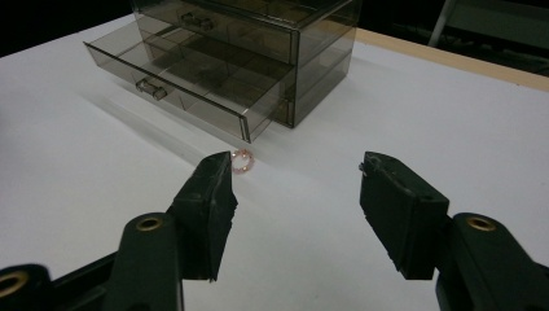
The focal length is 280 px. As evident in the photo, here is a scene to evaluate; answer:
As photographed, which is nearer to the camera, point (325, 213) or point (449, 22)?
point (325, 213)

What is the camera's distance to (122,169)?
258 mm

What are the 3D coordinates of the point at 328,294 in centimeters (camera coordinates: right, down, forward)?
(3.5, 9.1, 18.2)

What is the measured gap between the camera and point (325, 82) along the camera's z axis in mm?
313

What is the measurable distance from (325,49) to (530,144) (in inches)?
8.69

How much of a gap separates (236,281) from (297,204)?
0.076 m

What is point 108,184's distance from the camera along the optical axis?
0.246 meters

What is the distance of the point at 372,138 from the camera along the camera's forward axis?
0.285 m

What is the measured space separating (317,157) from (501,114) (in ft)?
0.716

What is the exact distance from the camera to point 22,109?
0.321 m

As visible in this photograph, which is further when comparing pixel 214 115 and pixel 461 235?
pixel 214 115

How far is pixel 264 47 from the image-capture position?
249 millimetres

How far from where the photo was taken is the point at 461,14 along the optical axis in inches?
50.80

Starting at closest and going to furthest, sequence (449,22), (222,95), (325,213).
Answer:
(325,213) → (222,95) → (449,22)

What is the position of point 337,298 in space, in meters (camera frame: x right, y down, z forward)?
(0.041, 0.093, 0.181)

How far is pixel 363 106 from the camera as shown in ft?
1.049

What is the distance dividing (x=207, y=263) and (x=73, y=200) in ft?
0.728

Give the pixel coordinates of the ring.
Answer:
(242, 158)
